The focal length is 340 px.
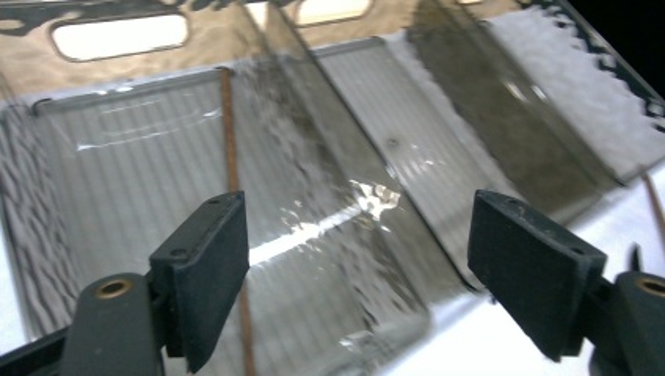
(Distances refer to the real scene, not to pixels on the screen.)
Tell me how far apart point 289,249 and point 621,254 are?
0.327 metres

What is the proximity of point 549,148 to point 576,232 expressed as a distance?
0.114 m

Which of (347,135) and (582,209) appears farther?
(582,209)

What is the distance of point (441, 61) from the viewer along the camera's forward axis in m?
0.352

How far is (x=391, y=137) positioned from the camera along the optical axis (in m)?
0.319

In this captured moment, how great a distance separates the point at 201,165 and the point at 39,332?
14.5cm

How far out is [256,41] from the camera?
0.239 metres

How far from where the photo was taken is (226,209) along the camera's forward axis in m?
0.088

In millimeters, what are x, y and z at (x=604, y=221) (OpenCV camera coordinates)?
(279, 34, 346)

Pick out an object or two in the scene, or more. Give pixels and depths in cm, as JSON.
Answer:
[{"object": "chopstick", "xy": [231, 148], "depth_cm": 26.9}]

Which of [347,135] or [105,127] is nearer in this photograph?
[347,135]

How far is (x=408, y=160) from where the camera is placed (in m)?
0.312

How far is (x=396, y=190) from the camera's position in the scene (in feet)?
0.676

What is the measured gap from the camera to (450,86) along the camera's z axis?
0.350 m

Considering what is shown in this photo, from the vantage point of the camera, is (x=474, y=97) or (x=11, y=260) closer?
(x=11, y=260)

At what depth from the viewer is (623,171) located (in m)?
0.372

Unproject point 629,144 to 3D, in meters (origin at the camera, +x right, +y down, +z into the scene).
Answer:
(0.318, -0.046, 0.361)

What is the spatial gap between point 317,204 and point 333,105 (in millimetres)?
70
